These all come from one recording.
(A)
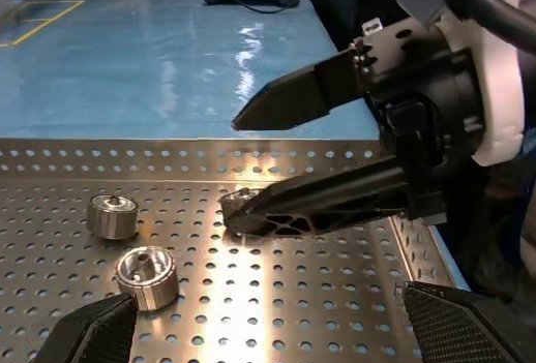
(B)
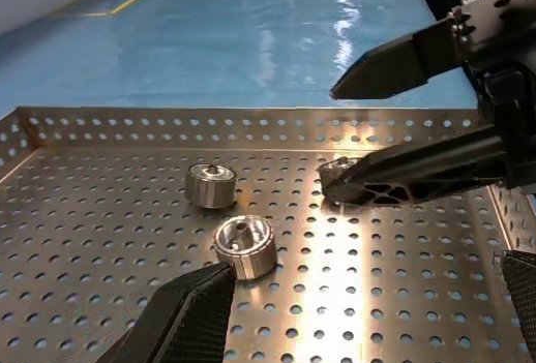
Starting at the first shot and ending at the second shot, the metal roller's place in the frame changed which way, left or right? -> Right
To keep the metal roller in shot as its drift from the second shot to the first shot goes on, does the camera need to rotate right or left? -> Left
